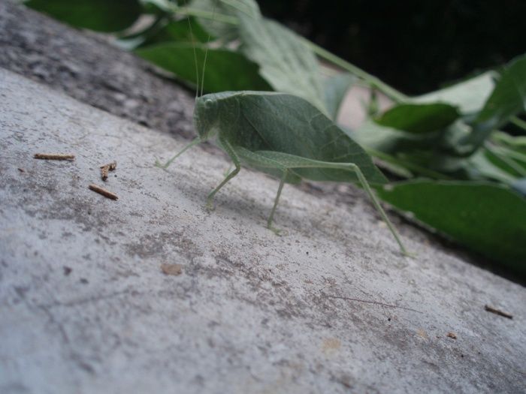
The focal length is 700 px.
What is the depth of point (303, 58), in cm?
21.5
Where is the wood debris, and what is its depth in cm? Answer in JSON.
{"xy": [54, 156], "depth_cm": 12.8}
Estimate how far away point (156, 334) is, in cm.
10.1
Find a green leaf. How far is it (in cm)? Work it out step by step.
Position in the image: (215, 68)
Opposite edges: (135, 50), (267, 83)
Span in pixels = √((267 - 135)² + (83 - 50)²) = 136 px
Real span ≈ 4.0 cm
Distance from the camera = focal length · real span / span in pixels = 700 · 4.0 / 136 = 20.6 cm
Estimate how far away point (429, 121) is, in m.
0.203
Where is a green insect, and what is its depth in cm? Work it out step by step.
Position in the image: (282, 142)
Opposite edges: (196, 109), (385, 181)
Span in pixels = √((385 - 196)² + (181 - 109)²) = 202 px
Real span ≈ 4.3 cm
Distance from the camera = focal length · real span / span in pixels = 700 · 4.3 / 202 = 14.9 cm
